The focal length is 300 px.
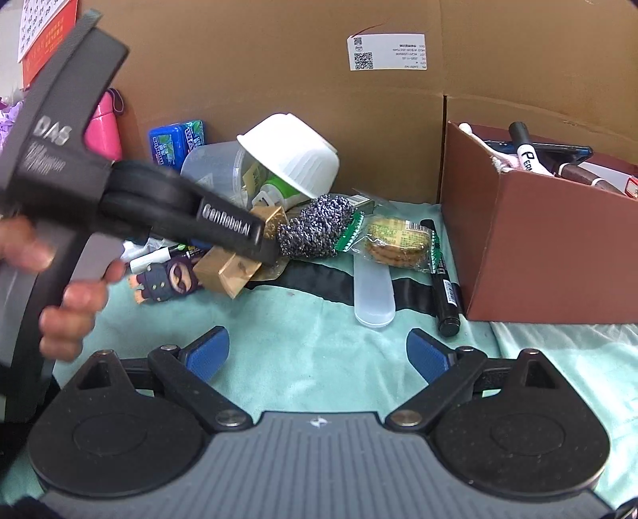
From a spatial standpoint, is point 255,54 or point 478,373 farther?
point 255,54

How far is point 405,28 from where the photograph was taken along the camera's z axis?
0.735 feet

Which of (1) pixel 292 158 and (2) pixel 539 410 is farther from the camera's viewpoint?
(1) pixel 292 158

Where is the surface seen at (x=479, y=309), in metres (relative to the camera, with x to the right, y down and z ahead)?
(0.106, 0.031, 0.179)

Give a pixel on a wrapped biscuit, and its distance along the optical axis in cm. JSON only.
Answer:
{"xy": [399, 239], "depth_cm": 22.4}

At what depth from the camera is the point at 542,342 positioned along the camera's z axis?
15.9cm

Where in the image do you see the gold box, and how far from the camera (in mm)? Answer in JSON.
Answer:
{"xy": [231, 271], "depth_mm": 184}

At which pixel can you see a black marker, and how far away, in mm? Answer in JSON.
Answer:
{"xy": [442, 287], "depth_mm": 198}

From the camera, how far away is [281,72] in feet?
0.930

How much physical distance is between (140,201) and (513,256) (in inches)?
7.51

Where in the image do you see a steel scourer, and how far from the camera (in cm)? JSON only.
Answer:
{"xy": [314, 232], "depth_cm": 22.6}

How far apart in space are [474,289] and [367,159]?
0.685 feet

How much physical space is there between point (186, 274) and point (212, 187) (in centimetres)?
11.7

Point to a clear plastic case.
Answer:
(372, 291)

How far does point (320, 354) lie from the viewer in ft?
0.565

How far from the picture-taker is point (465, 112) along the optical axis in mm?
263

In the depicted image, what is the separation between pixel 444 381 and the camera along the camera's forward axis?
72 mm

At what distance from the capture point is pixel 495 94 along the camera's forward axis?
241mm

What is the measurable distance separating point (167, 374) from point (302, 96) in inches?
12.39

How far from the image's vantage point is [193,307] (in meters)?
0.208

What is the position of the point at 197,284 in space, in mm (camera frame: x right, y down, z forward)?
(-98, 17, 220)

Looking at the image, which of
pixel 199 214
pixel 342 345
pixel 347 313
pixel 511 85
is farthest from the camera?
pixel 511 85

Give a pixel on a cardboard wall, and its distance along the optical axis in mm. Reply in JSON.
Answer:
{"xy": [279, 71], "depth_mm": 283}
